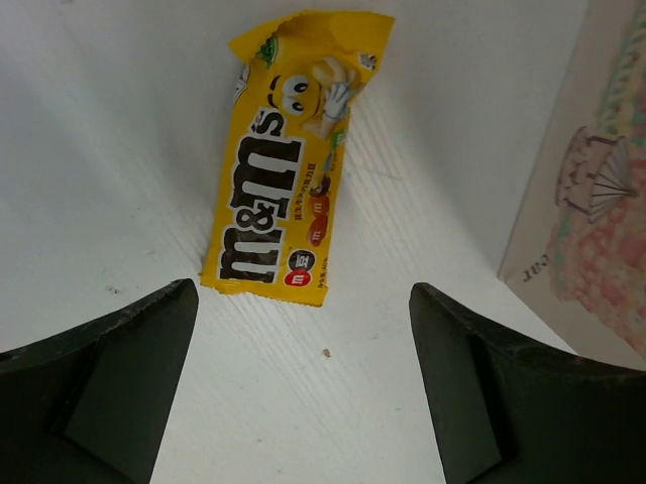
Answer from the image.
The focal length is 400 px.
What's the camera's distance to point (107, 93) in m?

0.161 metres

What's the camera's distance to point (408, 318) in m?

0.231 metres

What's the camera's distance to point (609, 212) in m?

0.158 metres

